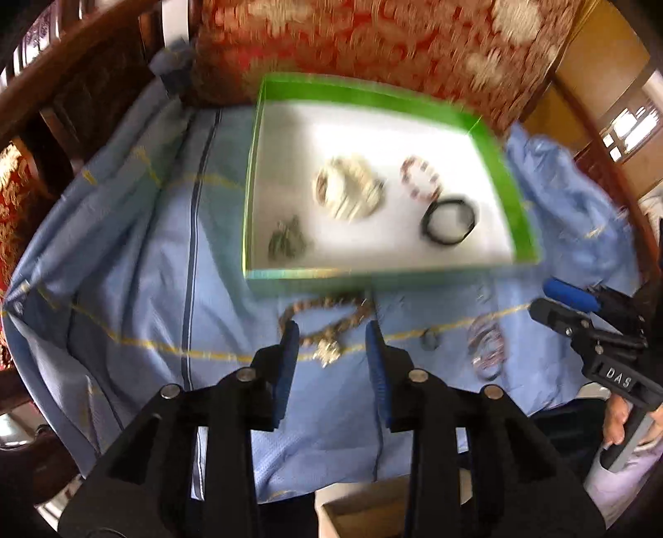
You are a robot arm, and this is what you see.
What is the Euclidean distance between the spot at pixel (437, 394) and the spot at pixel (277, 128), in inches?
11.5 in.
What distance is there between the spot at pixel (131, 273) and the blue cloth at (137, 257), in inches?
0.6 in.
